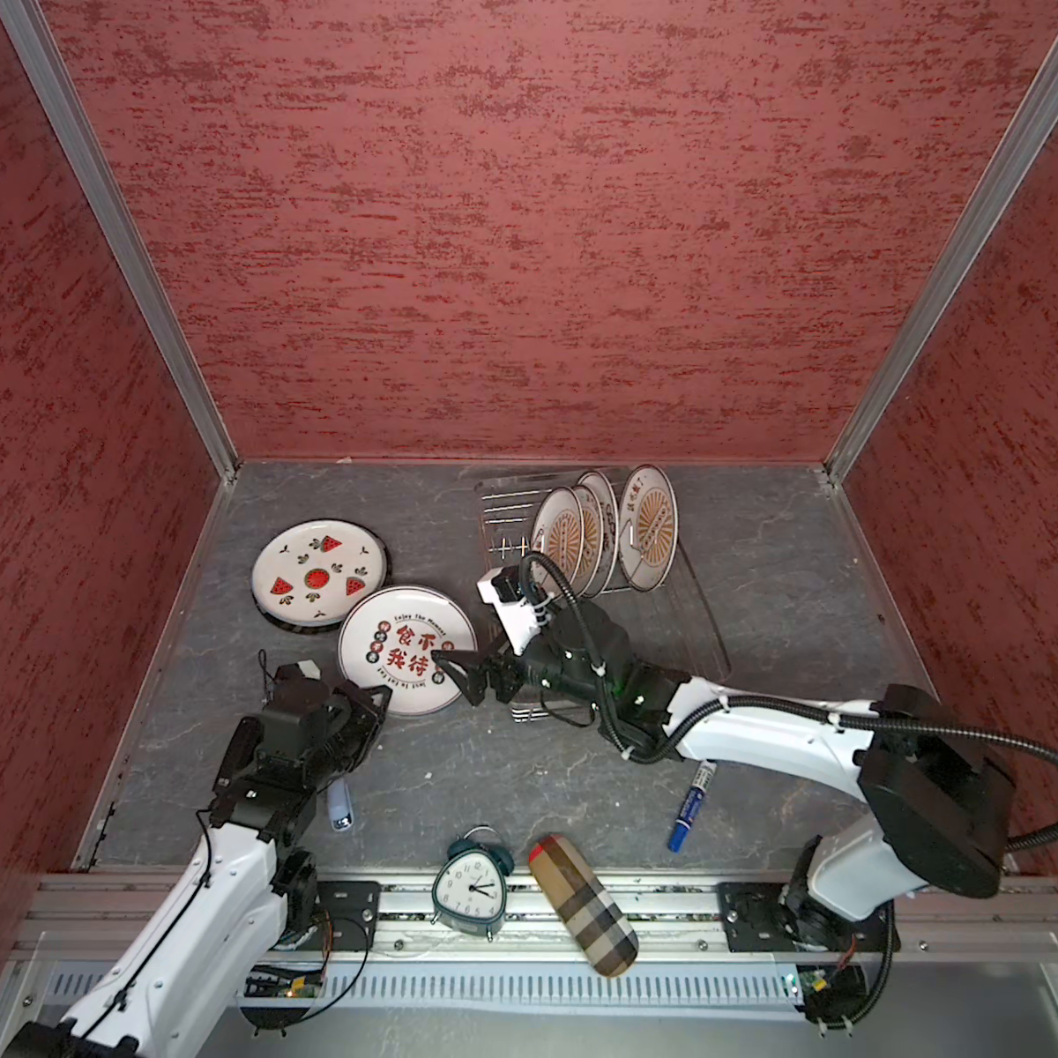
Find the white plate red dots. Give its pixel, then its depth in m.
(591, 480), 1.015 m
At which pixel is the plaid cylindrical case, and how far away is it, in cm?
(612, 947), 70.5 cm
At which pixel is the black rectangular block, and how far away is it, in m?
(228, 784), 0.643 m
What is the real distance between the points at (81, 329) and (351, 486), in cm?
49.3
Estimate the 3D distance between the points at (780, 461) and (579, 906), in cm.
91.3
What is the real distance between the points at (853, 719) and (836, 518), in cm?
82.4
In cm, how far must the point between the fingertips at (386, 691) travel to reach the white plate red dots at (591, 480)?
44.7
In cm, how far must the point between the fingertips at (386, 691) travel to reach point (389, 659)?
4.5
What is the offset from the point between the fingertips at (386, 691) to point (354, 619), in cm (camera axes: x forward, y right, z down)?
3.8, -5.2, -9.2
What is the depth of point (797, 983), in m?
0.718
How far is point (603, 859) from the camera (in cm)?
79.9
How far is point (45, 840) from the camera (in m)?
0.782
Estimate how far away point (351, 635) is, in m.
0.890
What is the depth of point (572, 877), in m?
0.751
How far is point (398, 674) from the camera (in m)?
0.882
